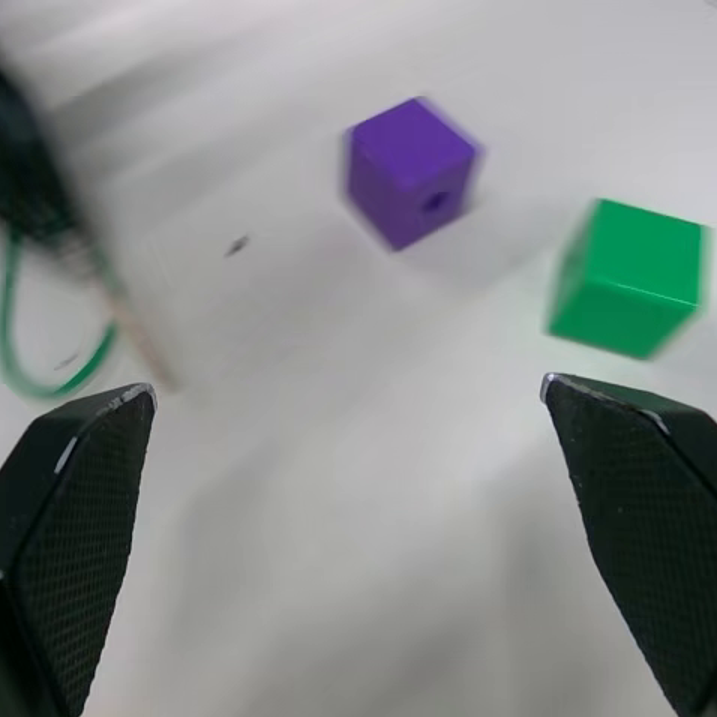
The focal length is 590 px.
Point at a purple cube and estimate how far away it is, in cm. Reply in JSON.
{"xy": [411, 164], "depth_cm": 16.3}
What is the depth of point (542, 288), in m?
0.175
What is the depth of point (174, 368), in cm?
16.0
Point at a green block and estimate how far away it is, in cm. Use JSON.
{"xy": [635, 263], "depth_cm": 14.6}
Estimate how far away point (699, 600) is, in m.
0.065
